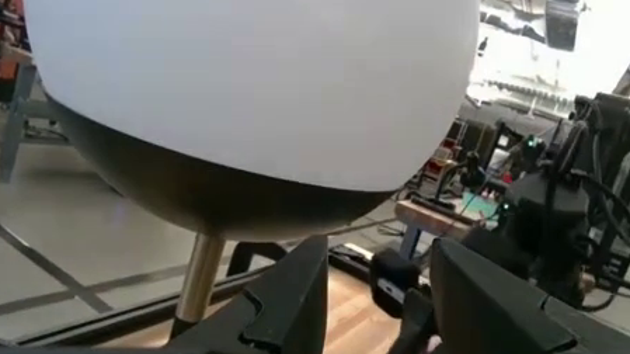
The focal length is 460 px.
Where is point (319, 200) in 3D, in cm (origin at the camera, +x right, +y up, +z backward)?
(0.2, -1.0, -19.7)

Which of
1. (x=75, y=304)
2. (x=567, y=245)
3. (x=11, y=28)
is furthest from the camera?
(x=11, y=28)

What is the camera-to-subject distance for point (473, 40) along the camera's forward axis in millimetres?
204

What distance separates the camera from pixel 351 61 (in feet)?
0.58

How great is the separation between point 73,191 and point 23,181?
0.32m

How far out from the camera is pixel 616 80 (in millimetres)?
4340

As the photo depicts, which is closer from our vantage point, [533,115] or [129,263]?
[129,263]

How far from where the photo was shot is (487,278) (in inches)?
3.17

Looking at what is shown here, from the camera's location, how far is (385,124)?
0.627ft

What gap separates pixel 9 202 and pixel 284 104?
10.911 ft

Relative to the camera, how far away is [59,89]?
0.612ft

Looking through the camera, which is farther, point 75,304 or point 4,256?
point 4,256

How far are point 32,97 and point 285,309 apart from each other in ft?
12.38

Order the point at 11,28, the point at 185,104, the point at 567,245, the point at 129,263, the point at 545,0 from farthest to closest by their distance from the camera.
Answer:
the point at 545,0
the point at 11,28
the point at 129,263
the point at 567,245
the point at 185,104

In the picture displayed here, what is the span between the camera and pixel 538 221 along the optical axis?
35.9 cm

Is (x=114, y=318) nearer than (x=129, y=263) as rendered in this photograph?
Yes

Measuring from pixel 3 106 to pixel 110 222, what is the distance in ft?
5.31

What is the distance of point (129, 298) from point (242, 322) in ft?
8.05

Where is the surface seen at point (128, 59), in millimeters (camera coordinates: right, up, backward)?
(-68, 43, -172)

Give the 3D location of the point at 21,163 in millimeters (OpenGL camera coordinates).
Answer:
(-2283, 102, -3697)

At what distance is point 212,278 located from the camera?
258 millimetres

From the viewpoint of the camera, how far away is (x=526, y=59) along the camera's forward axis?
15.513 feet

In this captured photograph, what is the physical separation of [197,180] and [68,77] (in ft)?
0.21
